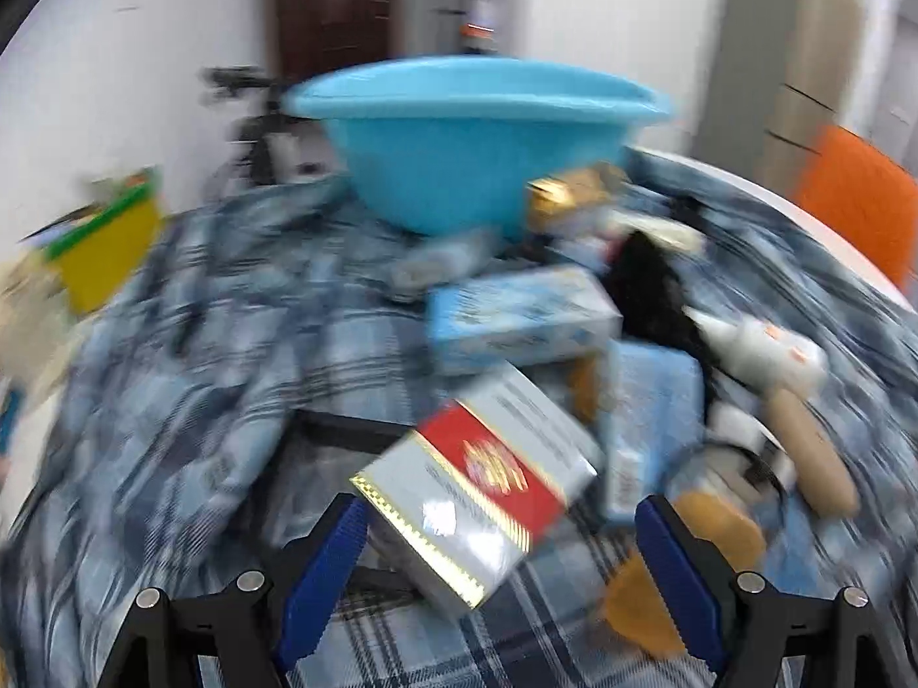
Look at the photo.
If the plaid cloth at column 193, row 354 were slid sideways to the farther side edge of the photo, which edge would it reach, right or left?
A) right
B) left
A
Someone facing the camera is told to glance toward the plaid cloth at column 193, row 354. With 12 o'clock straight ahead, should they glance nearer 9 o'clock or 3 o'clock?
A) 9 o'clock
B) 3 o'clock
B
